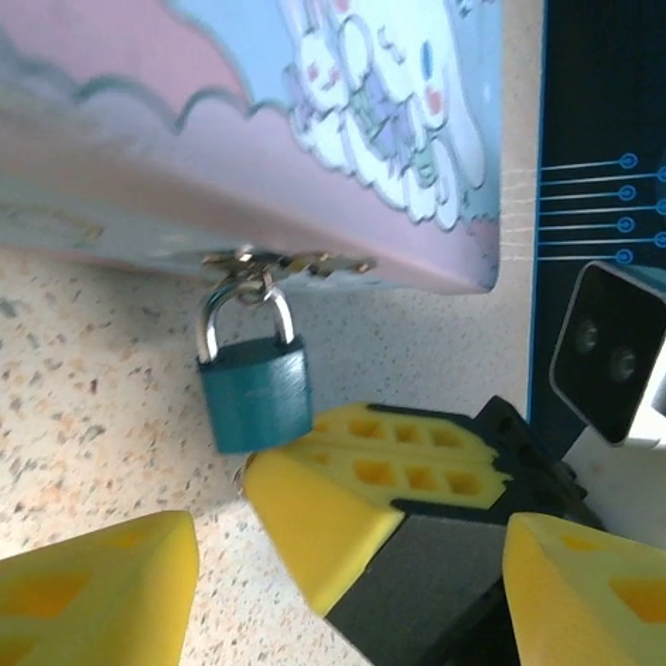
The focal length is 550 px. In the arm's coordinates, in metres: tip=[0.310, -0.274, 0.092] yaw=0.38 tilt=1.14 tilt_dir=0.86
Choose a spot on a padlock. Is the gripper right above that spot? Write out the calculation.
Padlock: pixel (255, 396)
Spot straight below the gripper: (50, 474)
Error right in the picture ~ 0.018 m
Error up in the picture ~ 0.020 m
Picture right, in the arm's axes = (cos(yaw), sin(yaw)) = (cos(0.38), sin(0.38)) = (0.929, 0.371)
Picture up, in the arm's axes = (-sin(yaw), cos(yaw)) = (-0.371, 0.929)
Move = error right * picture right + error up * picture up = 0.018 * (0.929, 0.371) + 0.020 * (-0.371, 0.929) = (0.009, 0.025) m
Goal = tip + move = (0.310, -0.274) + (0.009, 0.025) = (0.319, -0.249) m
Length of the move = sqrt(0.009**2 + 0.025**2) = 0.027 m
Lined up (within 0.02 m)? 0.027 >= 0.02, so no
